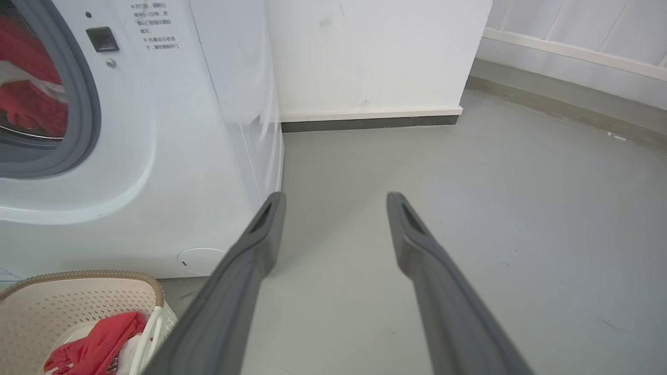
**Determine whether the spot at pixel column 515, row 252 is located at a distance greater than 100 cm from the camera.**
Nope

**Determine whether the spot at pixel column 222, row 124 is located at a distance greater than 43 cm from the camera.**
Nope

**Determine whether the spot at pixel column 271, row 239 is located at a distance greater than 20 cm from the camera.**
Nope

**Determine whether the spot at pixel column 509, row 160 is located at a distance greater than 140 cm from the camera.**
Nope

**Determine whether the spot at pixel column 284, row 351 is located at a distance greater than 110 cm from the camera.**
Nope

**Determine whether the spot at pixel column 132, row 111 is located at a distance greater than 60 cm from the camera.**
Nope

